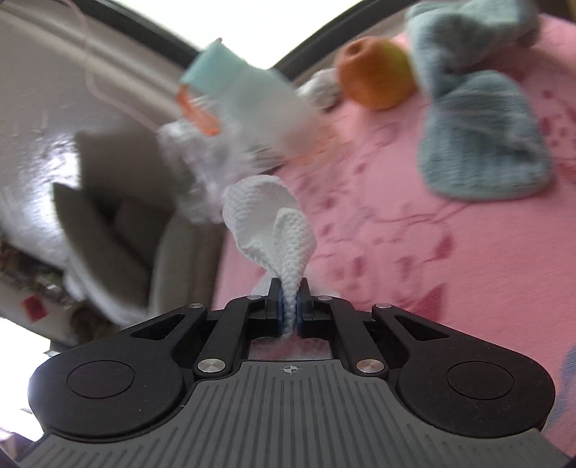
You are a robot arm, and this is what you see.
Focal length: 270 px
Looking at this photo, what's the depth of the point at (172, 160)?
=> approx. 34 cm
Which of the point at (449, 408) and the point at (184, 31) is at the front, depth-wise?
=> the point at (449, 408)
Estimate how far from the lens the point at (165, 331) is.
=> approx. 8 cm
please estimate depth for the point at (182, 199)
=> approx. 40 cm
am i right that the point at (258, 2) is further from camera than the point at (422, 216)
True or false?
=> true
